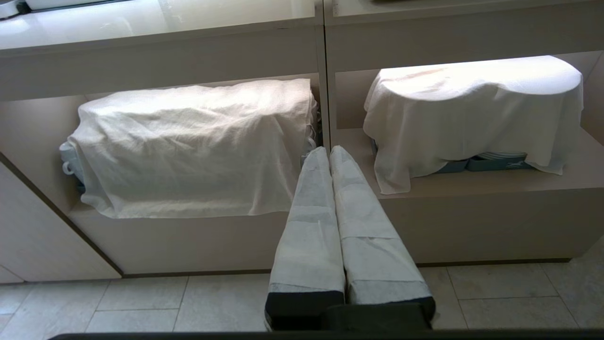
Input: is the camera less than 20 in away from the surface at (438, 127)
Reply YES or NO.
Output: NO.
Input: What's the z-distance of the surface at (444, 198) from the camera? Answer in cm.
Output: That's 86.6 cm.
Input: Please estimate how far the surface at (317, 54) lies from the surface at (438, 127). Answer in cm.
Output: I'd say 40.9 cm.
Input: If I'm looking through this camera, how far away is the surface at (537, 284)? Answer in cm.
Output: 105.2 cm or so.
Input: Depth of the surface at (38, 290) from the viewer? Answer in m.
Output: Depth: 1.219 m.
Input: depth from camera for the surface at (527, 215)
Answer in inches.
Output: Approximately 35.9 in.
